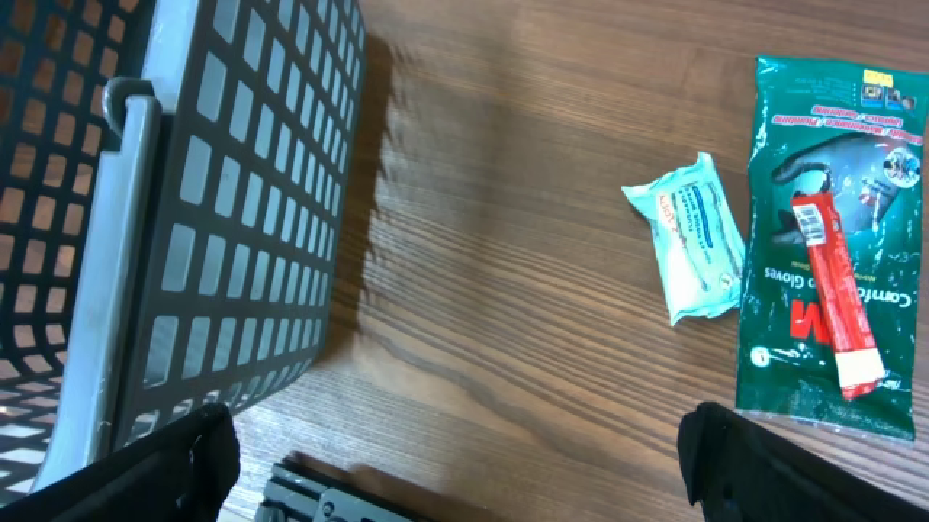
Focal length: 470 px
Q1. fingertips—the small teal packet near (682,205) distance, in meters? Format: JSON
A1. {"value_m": 0.325}

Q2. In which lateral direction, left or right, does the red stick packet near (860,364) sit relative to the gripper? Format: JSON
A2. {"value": "right"}

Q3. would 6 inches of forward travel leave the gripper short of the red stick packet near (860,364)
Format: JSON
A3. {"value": true}

